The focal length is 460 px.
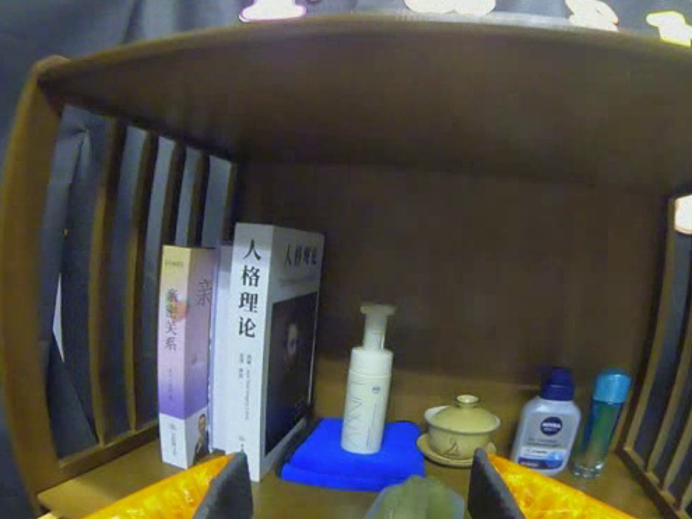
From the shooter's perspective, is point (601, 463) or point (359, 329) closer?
point (601, 463)

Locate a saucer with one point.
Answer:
[452,460]

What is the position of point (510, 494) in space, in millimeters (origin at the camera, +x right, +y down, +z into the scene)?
(45, 74, 105)

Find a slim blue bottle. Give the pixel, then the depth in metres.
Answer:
(603, 421), 0.380 metres

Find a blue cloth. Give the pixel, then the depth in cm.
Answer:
(346, 458), 39.6 cm

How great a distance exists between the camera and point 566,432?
0.391 metres

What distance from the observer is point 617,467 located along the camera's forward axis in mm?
402

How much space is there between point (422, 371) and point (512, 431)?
0.462 ft

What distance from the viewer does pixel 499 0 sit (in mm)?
946

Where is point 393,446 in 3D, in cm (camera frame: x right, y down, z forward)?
(4.7, 22.0, 43.2)

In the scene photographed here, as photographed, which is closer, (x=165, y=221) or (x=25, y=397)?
(x=25, y=397)

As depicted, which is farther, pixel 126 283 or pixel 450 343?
pixel 450 343

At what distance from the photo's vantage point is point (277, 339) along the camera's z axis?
402 mm

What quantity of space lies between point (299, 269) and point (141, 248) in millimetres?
156

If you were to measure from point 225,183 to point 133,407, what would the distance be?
1.038ft

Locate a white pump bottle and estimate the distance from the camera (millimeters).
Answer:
[368,385], 432 millimeters

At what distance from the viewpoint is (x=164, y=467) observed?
0.371 m

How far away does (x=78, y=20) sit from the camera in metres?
0.849

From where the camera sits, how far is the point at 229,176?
0.551 metres

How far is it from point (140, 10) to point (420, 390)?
1264mm

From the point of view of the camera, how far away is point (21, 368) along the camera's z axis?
0.270 meters

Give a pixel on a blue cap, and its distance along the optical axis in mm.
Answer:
(557,385), 398 mm
